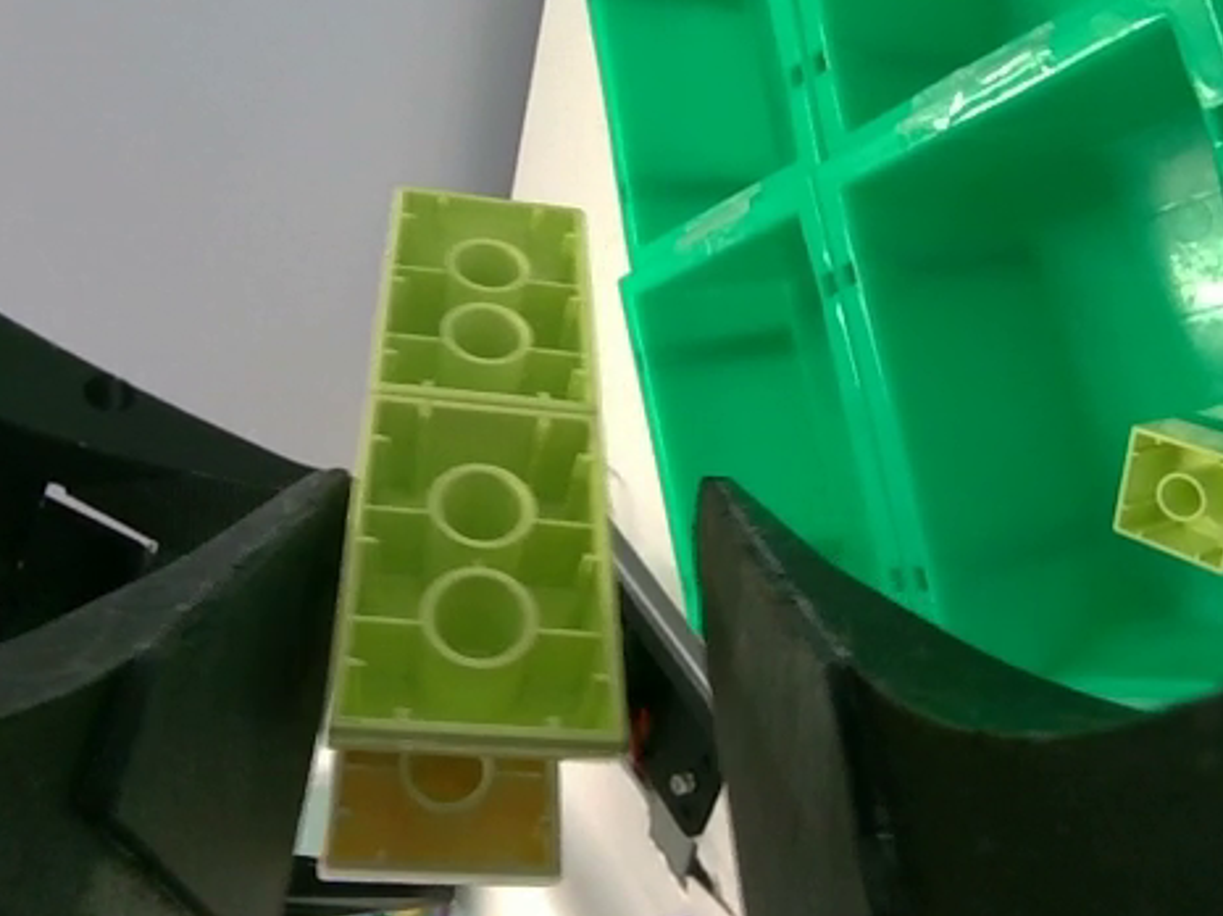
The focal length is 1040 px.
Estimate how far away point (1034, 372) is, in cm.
31.7
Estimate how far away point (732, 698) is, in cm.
11.9
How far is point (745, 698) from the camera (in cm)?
11.1
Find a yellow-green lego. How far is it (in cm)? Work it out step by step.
Position in the image: (1198, 496)
Edges: (1181, 558), (1212, 430)
Apparent size = √((1212 - 1181)² + (558 - 430)²) = 132 px
Real size ≈ 3.5 cm
Depth = focal length × real size / apparent size = 1040 × 3.5 / 132 = 27.6 cm
